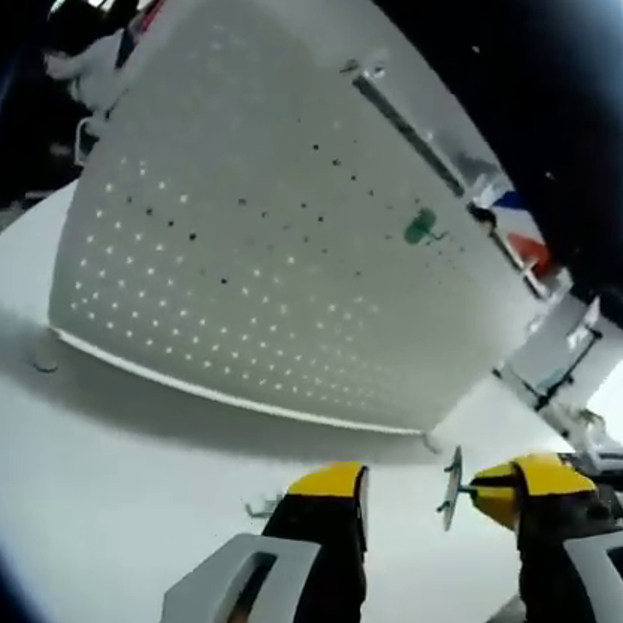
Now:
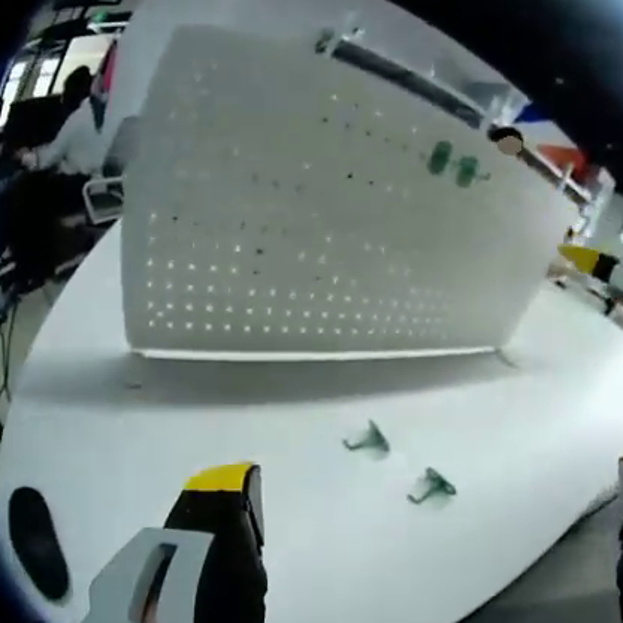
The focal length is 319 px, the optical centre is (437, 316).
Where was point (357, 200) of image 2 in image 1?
[320, 248]
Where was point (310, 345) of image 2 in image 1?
[228, 387]
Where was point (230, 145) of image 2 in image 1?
[210, 139]
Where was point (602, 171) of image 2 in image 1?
[563, 270]
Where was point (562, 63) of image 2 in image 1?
[556, 158]
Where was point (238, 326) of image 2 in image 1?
[159, 344]
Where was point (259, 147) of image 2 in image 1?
[238, 152]
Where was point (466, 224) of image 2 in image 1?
[425, 303]
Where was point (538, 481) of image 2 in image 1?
[449, 580]
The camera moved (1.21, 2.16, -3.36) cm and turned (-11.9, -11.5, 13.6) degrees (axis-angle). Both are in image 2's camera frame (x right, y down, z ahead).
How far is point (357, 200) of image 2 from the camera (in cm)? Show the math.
Same point in image 1: (320, 248)
Lens distortion: too large to triangulate
Depth: about 33.8 cm
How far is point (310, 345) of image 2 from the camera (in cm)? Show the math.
Same point in image 1: (228, 387)
Lens distortion: too large to triangulate
Depth: about 41.5 cm
